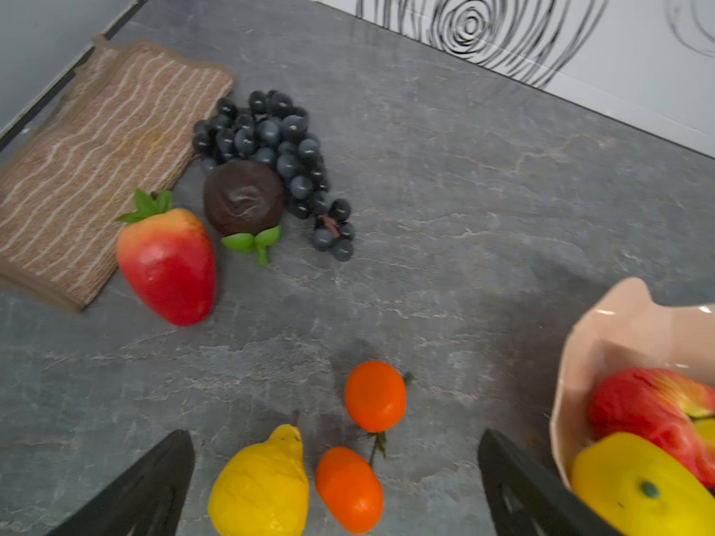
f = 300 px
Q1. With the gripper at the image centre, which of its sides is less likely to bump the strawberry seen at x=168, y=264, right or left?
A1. right

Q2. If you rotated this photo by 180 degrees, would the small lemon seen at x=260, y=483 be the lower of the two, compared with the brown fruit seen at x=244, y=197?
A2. no

